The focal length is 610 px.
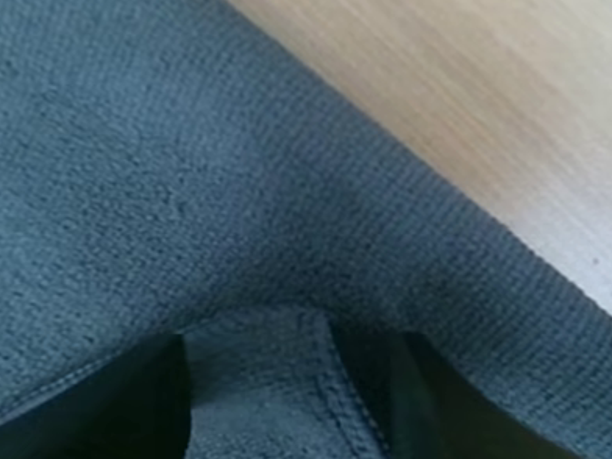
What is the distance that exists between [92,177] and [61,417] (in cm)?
5.3

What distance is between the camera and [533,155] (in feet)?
0.408

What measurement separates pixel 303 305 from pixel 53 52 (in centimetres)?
6.6

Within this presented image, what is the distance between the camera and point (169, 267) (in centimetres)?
11.8

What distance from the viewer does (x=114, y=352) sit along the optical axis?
4.79 inches

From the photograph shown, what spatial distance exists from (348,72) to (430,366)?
0.228ft

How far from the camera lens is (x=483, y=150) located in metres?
0.126

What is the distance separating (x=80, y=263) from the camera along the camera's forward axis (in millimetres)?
122

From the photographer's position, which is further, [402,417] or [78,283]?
[78,283]

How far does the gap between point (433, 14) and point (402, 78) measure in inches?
0.60

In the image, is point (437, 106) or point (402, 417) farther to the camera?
point (437, 106)

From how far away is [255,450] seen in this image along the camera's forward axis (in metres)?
0.116

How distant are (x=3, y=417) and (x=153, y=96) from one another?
72mm

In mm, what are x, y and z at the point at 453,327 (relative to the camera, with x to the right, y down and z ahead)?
(26, 17, 107)

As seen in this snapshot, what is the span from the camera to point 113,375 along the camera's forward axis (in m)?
0.093

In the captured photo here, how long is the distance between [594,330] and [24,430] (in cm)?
8.7

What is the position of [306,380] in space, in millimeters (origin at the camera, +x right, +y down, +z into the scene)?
(0, 27, 112)

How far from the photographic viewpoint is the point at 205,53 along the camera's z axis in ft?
0.369

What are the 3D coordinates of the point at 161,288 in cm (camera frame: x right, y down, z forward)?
(-2.7, 1.1, 11.9)

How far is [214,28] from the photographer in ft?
0.382
